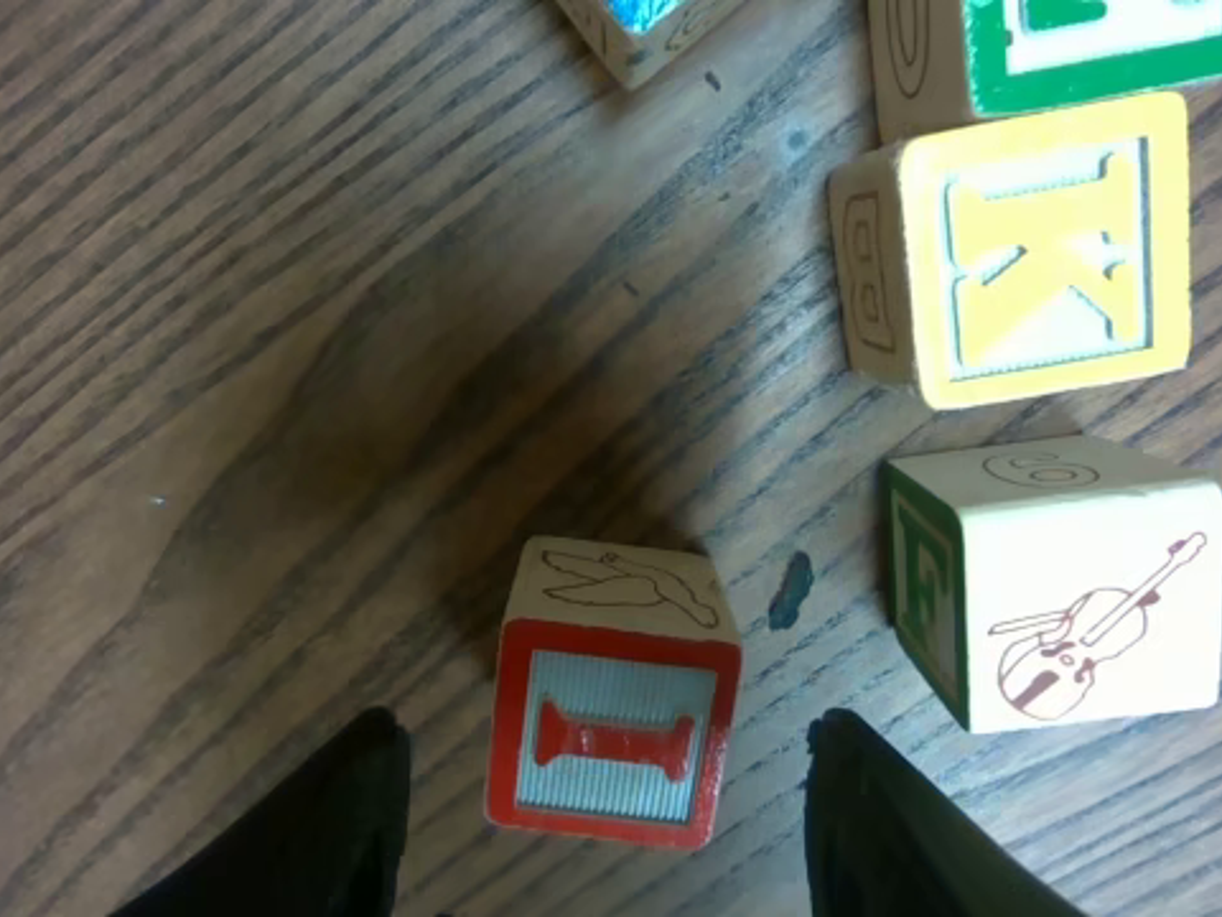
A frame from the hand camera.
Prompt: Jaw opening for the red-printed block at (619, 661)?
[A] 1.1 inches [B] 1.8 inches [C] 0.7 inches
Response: A

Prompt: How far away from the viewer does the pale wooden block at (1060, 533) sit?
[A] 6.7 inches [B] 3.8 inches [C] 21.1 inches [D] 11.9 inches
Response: B

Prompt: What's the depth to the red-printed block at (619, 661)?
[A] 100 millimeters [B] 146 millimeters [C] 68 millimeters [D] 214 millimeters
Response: A

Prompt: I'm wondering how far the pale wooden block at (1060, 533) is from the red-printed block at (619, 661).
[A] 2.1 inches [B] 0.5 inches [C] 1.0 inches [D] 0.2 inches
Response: A

